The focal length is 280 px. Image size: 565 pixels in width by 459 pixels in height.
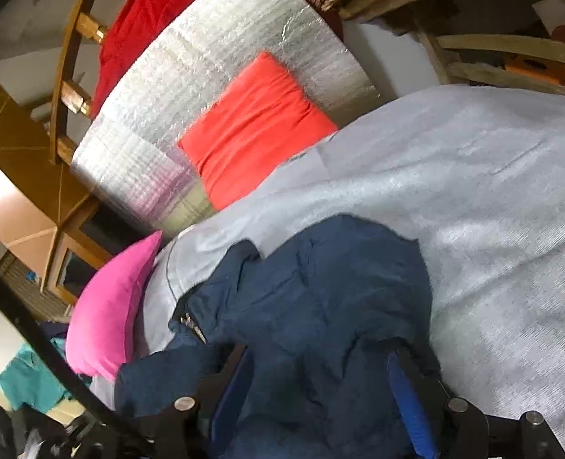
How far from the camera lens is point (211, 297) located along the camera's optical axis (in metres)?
0.338

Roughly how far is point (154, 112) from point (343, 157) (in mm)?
688

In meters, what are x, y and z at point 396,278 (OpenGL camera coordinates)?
(0.082, -0.034, -0.185)

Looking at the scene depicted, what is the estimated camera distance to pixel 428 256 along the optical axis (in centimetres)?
20.8

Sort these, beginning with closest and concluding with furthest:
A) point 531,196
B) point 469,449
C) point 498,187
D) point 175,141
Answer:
1. point 469,449
2. point 531,196
3. point 498,187
4. point 175,141

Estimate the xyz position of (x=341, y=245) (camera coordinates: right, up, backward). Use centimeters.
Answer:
(5.3, -1.4, -24.5)

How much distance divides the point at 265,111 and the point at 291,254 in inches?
20.73

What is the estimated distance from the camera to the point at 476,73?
1.918ft

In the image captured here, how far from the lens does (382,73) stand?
0.763 metres

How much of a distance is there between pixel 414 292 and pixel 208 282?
0.266 metres

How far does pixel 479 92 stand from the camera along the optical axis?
320mm

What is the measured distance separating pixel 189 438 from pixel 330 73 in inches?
34.95

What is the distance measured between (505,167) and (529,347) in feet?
0.593

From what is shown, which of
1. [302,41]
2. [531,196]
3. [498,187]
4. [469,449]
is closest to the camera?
[469,449]

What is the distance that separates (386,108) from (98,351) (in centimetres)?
80.0

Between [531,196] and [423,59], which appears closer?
[531,196]

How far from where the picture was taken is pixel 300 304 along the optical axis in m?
0.242

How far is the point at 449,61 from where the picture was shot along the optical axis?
0.653m

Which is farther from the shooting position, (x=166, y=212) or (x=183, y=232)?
(x=166, y=212)

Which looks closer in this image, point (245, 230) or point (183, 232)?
point (245, 230)

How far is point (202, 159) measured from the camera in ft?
2.623

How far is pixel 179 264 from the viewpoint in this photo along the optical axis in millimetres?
595

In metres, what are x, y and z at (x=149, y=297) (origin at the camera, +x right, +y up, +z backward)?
(-0.322, -0.148, -0.594)
